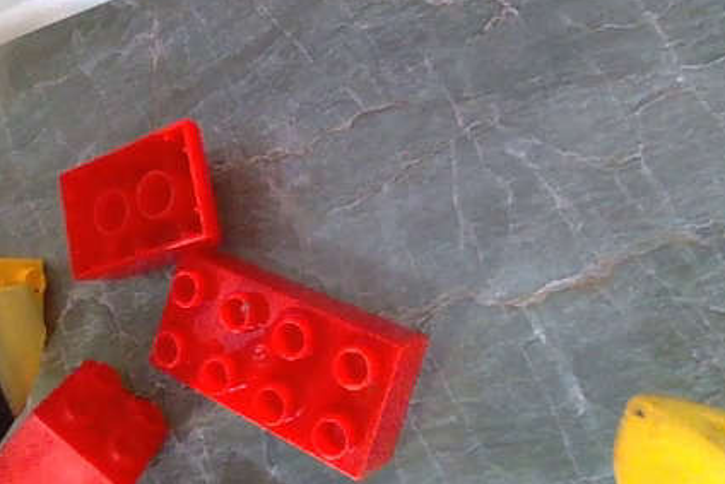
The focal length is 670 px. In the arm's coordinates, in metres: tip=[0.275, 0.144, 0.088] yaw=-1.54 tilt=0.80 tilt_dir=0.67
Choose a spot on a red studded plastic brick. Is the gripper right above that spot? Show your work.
Red studded plastic brick: at (315, 370)
Going straight down, the gripper lands at: (447, 371)
Offset right in the image ≈ -0.024 m
Offset up in the image ≈ 0.001 m
Image right, in the arm's axes = (cos(yaw), sin(yaw)) = (cos(-1.54), sin(-1.54)) = (0.031, -1.000)
Image up, in the arm's axes = (-sin(yaw), cos(yaw)) = (1.000, 0.031)
Move = offset right × image right + offset up × image up = -0.024 × (0.031, -1.000) + 0.001 × (1.000, 0.031) = (0.000, 0.024) m
Goal = tip + move = (0.275, 0.144) + (0.000, 0.024) = (0.275, 0.168) m
Length of the move = √(0.000² + 0.024²) = 0.024 m
Lined up (within 0.02 m)? 0.024 ≥ 0.02, so no
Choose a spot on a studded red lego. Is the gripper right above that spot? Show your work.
Studded red lego: at (76, 457)
Going straight down, the gripper lands at: (447, 371)
Offset right in the image ≈ -0.084 m
Offset up in the image ≈ -0.023 m
Image right, in the arm's axes = (cos(yaw), sin(yaw)) = (cos(-1.54), sin(-1.54)) = (0.031, -1.000)
Image up, in the arm's axes = (-sin(yaw), cos(yaw)) = (1.000, 0.031)
Move = offset right × image right + offset up × image up = -0.084 × (0.031, -1.000) + (-0.023) × (1.000, 0.031) = (-0.026, 0.083) m
Goal = tip + move = (0.275, 0.144) + (-0.026, 0.083) = (0.249, 0.227) m
Length of the move = √((-0.026)² + 0.083²) = 0.087 m
Lined up (within 0.02 m)? 0.087 ≥ 0.02, so no
